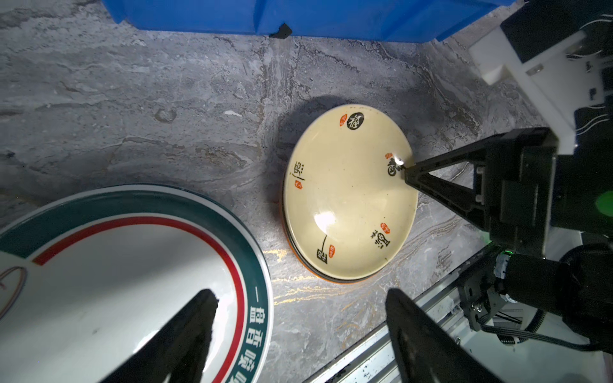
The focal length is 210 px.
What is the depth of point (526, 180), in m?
0.142
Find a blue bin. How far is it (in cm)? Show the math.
Pixel: (380, 20)
Edge pixels: (115, 21), (473, 21)
Apparent size = 473 − 115 = 358 px
Physical size ≈ 34.3 cm
Distance from the camera = focal length × physical size ÷ apparent size = 210 × 34.3 ÷ 358 = 20.1 cm
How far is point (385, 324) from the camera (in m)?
0.244
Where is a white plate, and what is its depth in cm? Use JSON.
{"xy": [350, 201], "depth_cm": 22.0}
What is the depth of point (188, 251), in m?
0.160
